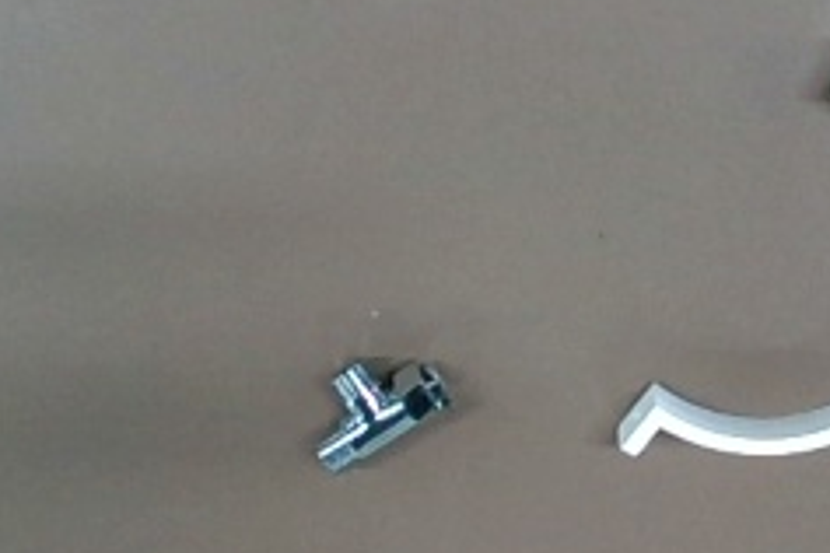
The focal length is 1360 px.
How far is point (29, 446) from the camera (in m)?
0.581
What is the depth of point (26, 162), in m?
0.561
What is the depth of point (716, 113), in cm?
54.7
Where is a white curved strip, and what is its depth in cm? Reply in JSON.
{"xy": [656, 411], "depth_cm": 55.5}
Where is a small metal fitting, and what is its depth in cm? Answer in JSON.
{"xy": [393, 404], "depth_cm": 55.7}
